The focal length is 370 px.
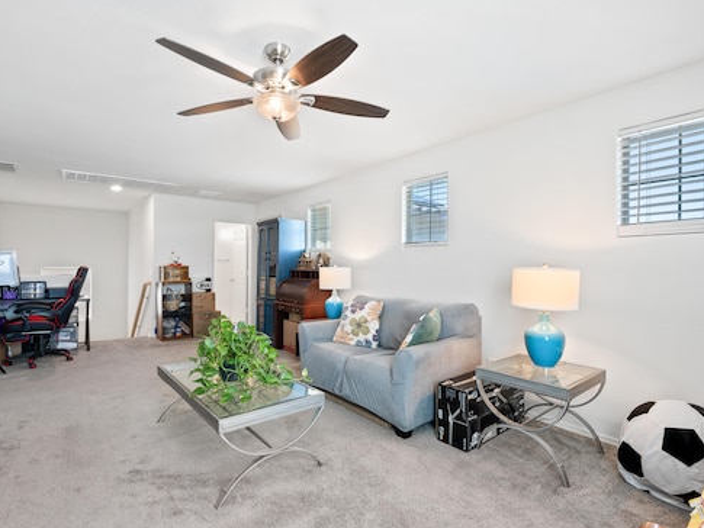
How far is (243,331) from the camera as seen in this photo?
7.32 ft

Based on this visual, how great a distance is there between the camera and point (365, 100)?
276 cm

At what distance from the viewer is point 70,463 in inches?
83.9

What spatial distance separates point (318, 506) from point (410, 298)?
2.52 metres

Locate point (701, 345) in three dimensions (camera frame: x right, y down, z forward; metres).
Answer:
(2.08, 0.49, 2.32)

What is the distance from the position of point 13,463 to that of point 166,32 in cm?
264

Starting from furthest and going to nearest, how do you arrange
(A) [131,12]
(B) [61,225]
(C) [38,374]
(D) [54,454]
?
(B) [61,225]
(C) [38,374]
(D) [54,454]
(A) [131,12]

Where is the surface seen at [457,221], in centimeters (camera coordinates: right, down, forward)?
(100, -41, 365)

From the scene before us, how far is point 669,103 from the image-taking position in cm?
248

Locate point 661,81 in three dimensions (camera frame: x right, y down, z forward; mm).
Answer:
(1960, -1160, 2505)

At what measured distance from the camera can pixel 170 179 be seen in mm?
5090

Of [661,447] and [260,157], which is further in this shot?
[260,157]

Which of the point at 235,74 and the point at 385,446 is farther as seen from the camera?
the point at 385,446

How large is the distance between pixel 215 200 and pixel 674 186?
6.22 metres

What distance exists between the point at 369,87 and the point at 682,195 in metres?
2.10

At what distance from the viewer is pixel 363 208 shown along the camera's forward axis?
4.72 metres

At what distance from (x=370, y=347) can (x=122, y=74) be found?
2.88m

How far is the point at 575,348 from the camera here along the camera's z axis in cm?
283

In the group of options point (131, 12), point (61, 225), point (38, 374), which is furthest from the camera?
point (61, 225)

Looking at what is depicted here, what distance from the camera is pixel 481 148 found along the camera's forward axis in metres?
3.48

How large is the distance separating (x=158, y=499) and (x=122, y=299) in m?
7.34

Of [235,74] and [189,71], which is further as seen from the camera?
[189,71]

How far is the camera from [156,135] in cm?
342
